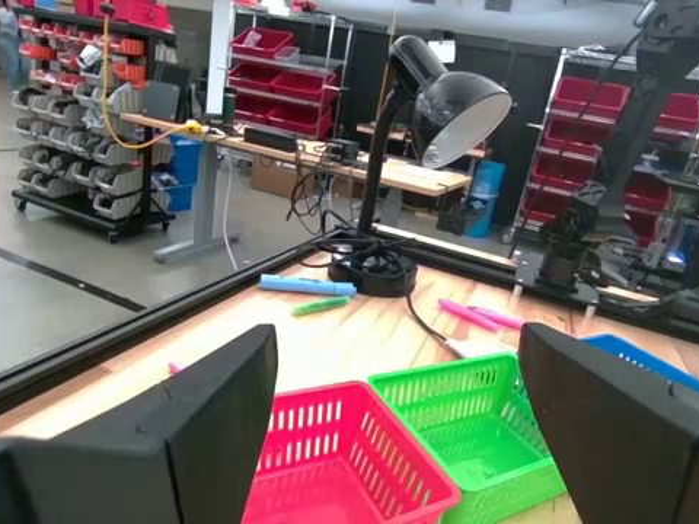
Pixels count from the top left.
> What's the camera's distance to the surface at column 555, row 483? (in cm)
31.1
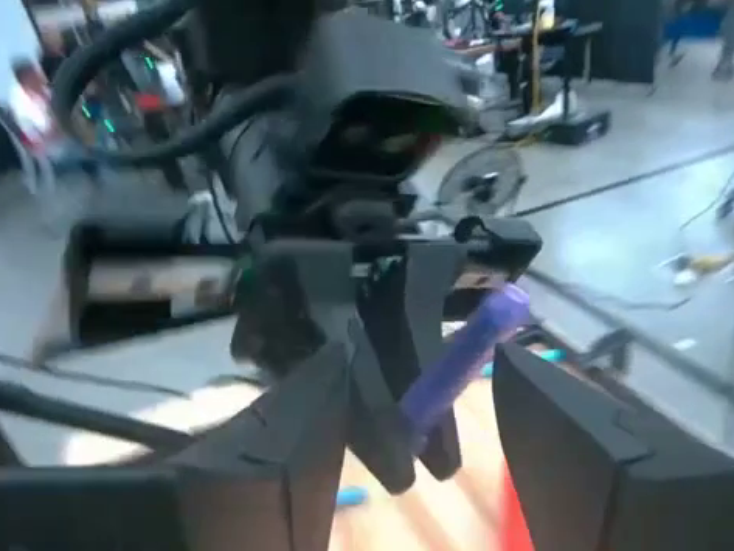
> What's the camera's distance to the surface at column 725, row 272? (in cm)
238.7
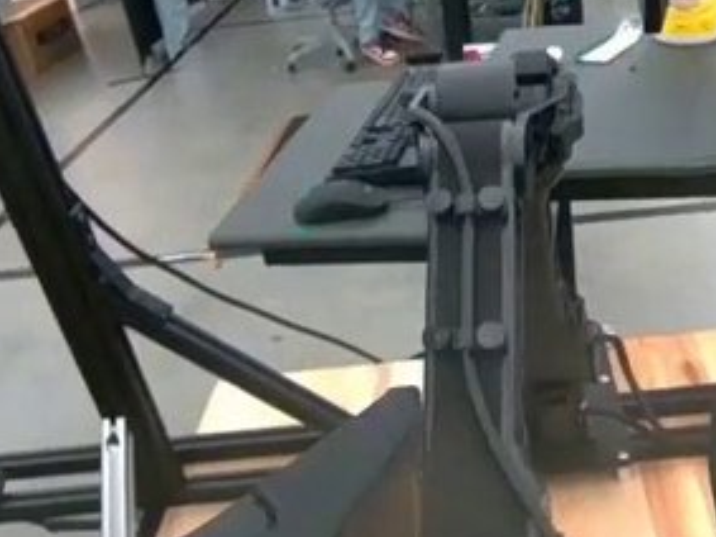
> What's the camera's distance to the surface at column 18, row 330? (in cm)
287.4
